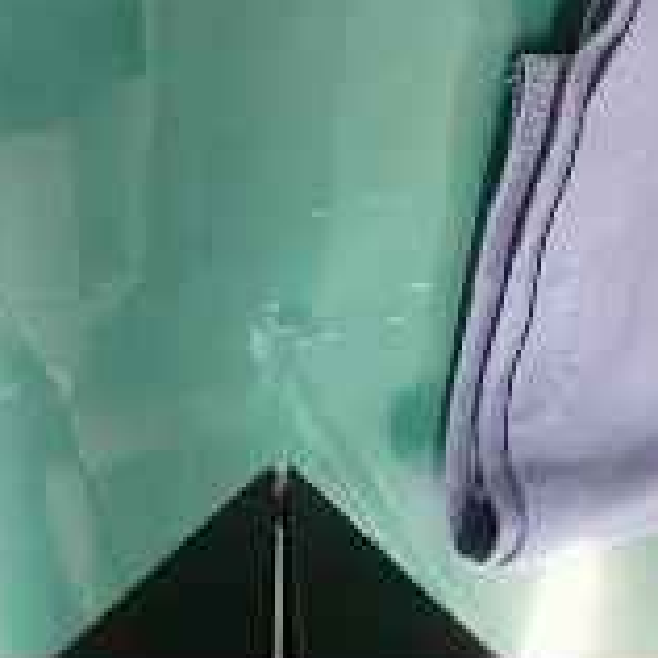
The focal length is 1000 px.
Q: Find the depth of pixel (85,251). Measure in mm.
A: Depth: 232 mm.
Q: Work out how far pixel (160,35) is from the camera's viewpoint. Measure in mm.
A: 214 mm from the camera.
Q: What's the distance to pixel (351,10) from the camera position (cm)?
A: Close to 22.8 cm.
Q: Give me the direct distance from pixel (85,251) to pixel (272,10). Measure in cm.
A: Estimated: 7.0 cm.
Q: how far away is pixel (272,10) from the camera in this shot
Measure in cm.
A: 22.0 cm, roughly.
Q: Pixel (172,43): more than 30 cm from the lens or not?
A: nope
